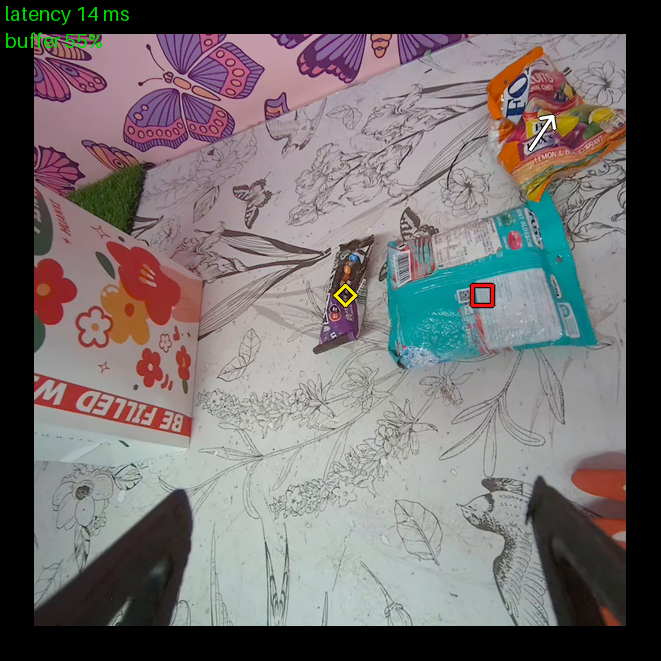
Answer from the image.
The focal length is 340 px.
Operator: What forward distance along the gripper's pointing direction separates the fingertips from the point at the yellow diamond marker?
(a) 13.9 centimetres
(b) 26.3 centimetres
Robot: (b)
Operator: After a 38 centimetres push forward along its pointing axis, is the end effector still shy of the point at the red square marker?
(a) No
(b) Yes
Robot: (a)
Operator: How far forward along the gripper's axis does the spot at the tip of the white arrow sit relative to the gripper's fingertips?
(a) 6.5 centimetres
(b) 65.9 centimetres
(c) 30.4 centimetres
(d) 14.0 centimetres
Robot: (c)
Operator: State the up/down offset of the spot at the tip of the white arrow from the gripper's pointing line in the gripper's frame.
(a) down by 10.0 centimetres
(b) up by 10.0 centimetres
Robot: (b)
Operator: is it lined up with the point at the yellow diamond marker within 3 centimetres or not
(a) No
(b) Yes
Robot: (a)
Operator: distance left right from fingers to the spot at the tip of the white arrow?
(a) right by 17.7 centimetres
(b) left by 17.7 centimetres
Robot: (a)
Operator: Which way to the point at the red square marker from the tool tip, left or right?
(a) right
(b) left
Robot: (a)
